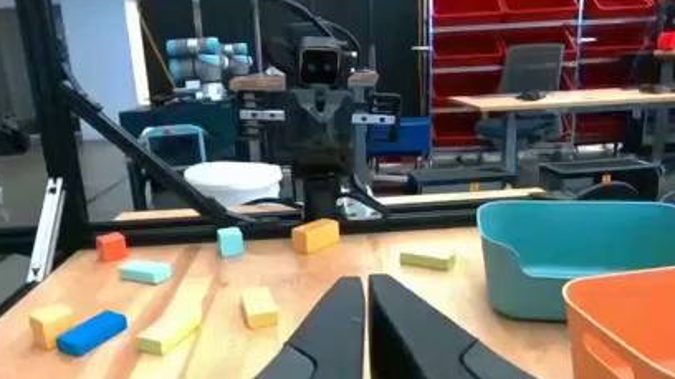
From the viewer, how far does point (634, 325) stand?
415 millimetres

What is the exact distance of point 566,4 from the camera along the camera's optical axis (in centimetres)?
420.6

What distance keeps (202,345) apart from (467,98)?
11.522 ft

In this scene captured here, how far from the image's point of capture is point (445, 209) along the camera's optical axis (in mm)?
823

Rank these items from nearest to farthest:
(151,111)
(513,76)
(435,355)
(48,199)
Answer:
(435,355) < (48,199) < (151,111) < (513,76)

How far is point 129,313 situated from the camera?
1.802ft

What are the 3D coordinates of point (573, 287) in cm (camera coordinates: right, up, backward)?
(17.1, -7.1, -39.7)

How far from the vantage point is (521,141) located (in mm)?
3645

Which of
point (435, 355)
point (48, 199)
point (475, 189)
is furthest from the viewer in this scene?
point (475, 189)

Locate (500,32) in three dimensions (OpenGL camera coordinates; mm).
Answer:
(1245, 1203, -4219)

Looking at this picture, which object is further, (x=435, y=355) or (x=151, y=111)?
(x=151, y=111)

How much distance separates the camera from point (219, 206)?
2.482 feet

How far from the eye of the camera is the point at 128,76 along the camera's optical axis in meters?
5.015

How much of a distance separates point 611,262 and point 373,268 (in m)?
0.267

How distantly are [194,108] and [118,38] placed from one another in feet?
9.032

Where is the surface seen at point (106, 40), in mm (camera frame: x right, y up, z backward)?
(-2166, 1393, -4955)

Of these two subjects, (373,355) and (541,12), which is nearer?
(373,355)

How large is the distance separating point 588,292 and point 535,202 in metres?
0.221

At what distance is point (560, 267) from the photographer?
61.9 centimetres

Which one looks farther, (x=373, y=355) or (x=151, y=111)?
(x=151, y=111)

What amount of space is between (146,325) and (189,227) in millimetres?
259

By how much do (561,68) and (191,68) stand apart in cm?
254.8

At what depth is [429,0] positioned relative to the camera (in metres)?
4.258
